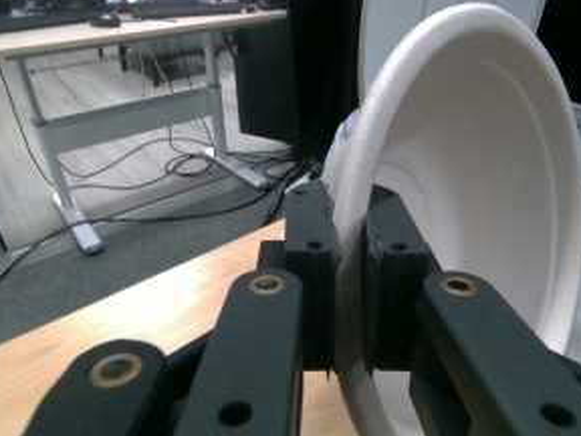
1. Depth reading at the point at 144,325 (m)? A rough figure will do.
0.5 m
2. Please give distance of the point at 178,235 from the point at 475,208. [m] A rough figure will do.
1.6 m
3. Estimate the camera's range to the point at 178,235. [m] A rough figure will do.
1.7 m
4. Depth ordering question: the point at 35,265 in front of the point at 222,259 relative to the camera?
no
